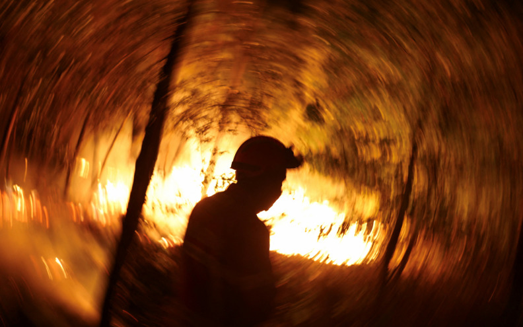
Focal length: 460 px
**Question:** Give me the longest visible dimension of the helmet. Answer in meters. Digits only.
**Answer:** 0.29

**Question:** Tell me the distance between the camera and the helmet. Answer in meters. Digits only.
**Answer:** 1.97

